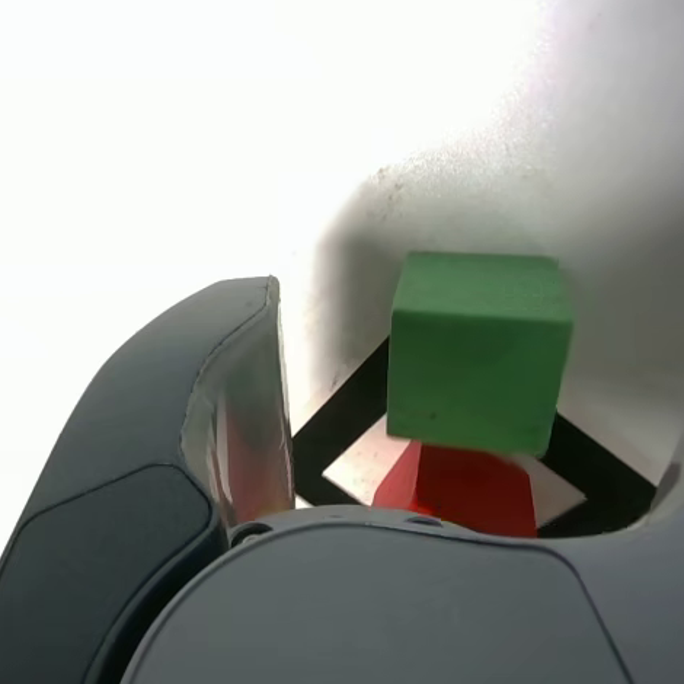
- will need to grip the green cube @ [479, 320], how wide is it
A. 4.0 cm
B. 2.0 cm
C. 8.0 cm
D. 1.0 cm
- A.
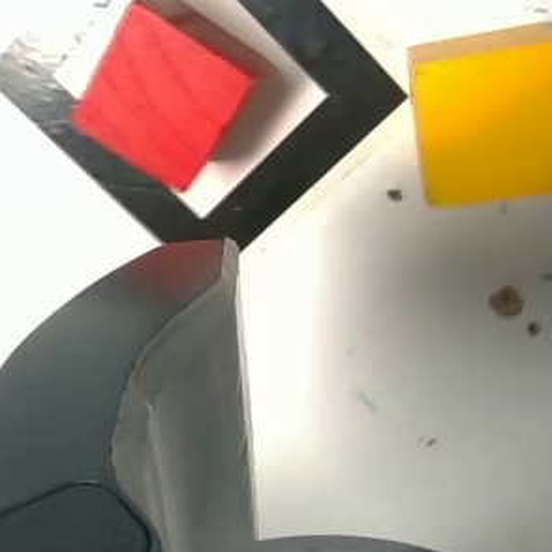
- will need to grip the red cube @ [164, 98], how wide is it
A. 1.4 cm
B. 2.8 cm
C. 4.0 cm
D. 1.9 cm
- C.
